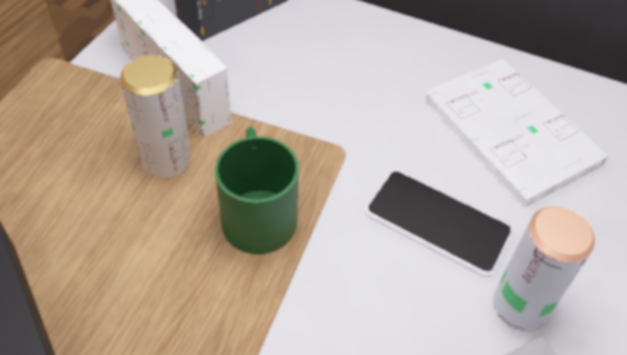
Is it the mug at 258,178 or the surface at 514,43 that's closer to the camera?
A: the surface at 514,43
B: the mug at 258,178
B
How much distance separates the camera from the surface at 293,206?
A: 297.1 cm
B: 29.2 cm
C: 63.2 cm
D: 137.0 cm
C
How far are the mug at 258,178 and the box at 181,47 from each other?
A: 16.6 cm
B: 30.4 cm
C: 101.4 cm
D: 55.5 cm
A
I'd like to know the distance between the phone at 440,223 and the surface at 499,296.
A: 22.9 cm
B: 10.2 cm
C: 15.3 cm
B
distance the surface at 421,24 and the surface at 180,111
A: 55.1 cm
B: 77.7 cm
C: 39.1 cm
C
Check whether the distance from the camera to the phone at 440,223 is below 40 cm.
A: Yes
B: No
B
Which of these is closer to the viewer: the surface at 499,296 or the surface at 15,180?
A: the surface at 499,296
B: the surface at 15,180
A
